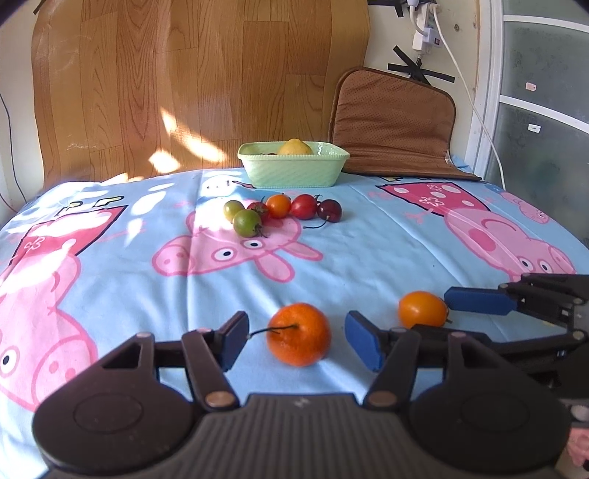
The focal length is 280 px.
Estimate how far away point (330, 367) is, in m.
0.157
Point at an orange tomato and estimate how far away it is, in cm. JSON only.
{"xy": [418, 306], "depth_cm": 17.1}
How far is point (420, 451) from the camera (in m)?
0.040
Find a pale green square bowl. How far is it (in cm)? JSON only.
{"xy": [317, 170], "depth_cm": 39.2}
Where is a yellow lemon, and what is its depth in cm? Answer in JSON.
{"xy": [293, 147], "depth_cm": 44.5}
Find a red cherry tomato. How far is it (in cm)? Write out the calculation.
Location: (303, 208)
Opposite edges: (291, 204), (316, 208)
Span in the image = sqrt((316 - 291)^2 + (208 - 204)^2) = 25 px
Physical span: about 2.9 cm
Distance from the camera = focal length * physical span / span in the image = 280 * 2.9 / 25 = 32.5 cm
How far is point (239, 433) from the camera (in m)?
0.046
